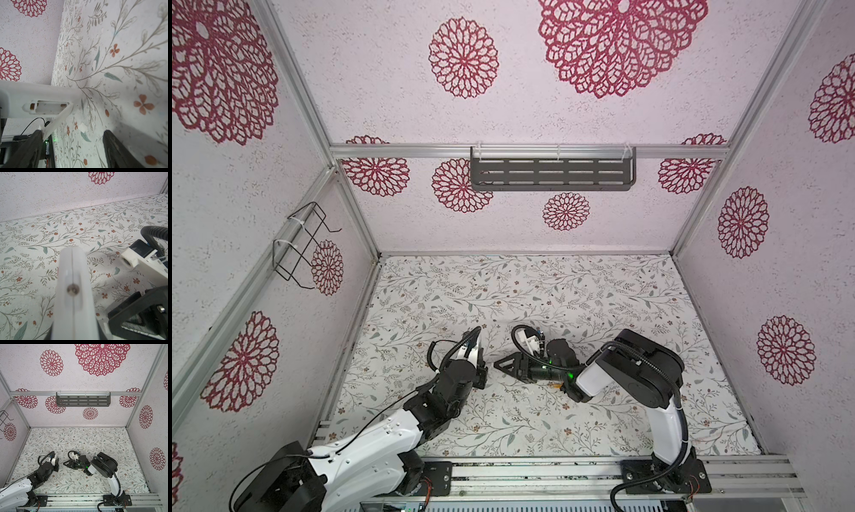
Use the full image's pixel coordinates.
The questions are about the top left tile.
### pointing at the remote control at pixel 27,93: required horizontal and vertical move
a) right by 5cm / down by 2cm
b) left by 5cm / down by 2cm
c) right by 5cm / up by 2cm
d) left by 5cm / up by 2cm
d

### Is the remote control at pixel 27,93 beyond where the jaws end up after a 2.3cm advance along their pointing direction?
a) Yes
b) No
a

